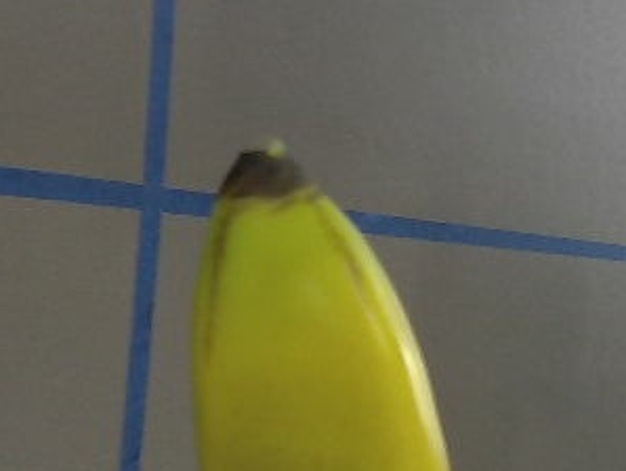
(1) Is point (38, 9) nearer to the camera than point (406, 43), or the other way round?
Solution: point (38, 9)
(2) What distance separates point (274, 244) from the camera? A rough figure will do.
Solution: 14 cm
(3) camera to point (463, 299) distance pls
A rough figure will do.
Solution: 52 cm
